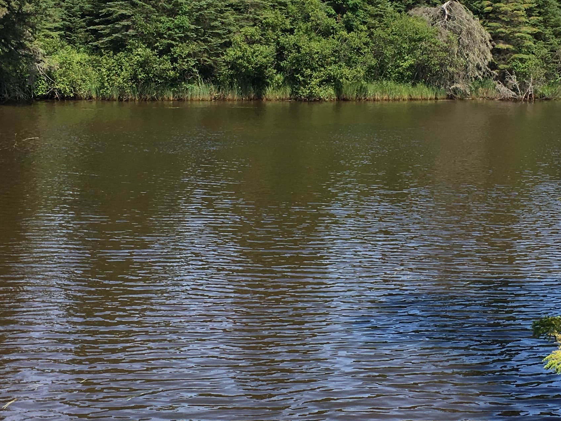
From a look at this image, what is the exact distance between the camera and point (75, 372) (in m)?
9.27

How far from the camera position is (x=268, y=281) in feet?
42.6

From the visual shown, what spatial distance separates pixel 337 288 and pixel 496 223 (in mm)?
5740

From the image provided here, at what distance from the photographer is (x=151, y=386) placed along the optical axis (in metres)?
8.88

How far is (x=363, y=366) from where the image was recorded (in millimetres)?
9441

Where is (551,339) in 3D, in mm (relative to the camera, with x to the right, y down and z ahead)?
(3413, 1614, 10588)

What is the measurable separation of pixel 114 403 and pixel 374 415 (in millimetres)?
2502

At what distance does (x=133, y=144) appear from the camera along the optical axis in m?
28.4

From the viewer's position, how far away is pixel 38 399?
8.56 meters

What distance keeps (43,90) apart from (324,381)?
3927cm

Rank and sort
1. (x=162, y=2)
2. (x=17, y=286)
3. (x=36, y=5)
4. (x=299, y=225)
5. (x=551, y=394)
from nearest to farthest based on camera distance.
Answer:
(x=551, y=394) → (x=17, y=286) → (x=299, y=225) → (x=36, y=5) → (x=162, y=2)

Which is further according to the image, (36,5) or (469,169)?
(36,5)

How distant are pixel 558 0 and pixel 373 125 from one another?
34.9 meters

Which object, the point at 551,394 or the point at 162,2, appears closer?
the point at 551,394

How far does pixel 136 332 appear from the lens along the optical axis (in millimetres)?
10633

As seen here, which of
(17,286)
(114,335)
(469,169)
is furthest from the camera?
(469,169)

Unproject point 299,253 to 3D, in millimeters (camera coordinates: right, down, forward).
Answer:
(335, 717, 14650)

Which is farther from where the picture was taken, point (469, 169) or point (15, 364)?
point (469, 169)

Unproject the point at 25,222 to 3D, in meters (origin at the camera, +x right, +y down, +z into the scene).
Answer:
(-4.87, 0.20, 16.84)

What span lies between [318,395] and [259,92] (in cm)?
4405

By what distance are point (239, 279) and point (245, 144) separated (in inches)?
651

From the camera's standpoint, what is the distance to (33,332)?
10640 millimetres

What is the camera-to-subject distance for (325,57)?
51805 mm
